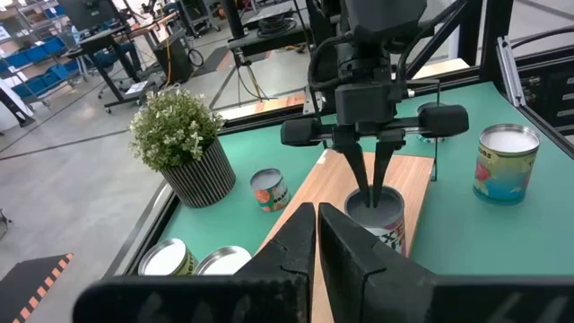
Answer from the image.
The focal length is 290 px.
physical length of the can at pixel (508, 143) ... 11cm.
